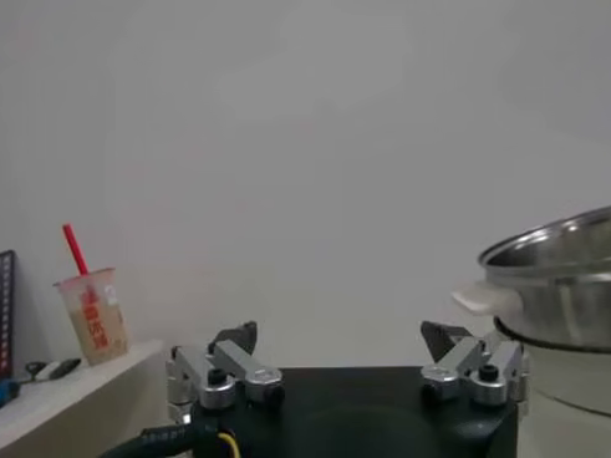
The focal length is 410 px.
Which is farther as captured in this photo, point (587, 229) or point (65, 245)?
point (65, 245)

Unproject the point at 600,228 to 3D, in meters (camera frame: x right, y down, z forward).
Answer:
(0.370, -0.001, 0.502)

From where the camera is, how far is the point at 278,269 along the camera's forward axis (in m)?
0.75

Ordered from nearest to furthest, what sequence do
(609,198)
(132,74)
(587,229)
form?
(587,229) < (609,198) < (132,74)

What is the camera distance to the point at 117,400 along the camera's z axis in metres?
0.80

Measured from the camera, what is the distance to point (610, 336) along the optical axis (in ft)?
1.01

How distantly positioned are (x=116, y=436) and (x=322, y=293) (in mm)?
504

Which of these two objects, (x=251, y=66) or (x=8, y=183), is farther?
(x=8, y=183)

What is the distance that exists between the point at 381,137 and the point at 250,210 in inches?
10.56

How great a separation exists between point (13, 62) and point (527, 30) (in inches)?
37.86

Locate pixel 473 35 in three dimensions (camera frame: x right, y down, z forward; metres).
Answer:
(0.285, -0.328, 0.691)

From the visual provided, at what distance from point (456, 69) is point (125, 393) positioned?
859 mm

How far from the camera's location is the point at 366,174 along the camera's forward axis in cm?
72.3

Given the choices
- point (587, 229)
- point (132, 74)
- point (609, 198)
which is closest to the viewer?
point (587, 229)

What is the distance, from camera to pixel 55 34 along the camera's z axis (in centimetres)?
81.0

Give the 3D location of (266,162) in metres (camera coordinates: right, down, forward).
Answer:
(-0.070, -0.120, 0.751)

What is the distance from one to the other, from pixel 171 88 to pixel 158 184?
0.593 ft

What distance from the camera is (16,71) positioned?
82.5 centimetres

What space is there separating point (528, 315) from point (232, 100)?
60.6 cm

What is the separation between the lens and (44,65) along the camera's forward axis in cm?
81.6

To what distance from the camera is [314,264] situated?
29.19 inches

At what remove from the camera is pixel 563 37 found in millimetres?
669

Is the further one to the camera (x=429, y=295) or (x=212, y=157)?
(x=212, y=157)
